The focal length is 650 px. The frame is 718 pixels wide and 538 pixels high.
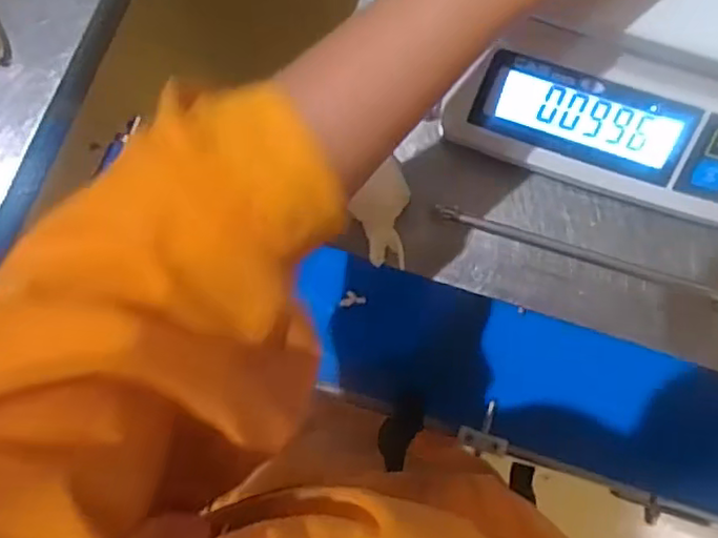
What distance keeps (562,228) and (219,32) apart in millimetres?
526

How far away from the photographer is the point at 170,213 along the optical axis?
25.8 centimetres

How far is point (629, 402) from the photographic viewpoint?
0.661m

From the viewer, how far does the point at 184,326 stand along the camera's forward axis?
0.883 ft

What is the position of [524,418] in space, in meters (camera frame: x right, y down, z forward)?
(0.169, 0.141, 0.671)

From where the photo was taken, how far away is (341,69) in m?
0.220

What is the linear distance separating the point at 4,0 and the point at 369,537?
539mm

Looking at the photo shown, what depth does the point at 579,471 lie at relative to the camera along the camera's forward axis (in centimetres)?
67.3

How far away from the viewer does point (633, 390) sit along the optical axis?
660 millimetres

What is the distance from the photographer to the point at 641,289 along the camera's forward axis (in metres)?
0.455

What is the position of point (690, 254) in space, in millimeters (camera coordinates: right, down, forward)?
(241, -13, 454)

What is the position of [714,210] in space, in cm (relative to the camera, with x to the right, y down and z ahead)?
(23.8, -4.0, 41.1)

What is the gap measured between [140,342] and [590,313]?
1.030 feet

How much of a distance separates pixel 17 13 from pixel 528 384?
578 millimetres

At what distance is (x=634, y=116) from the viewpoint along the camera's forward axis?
1.289ft

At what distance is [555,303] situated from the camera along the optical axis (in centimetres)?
46.8
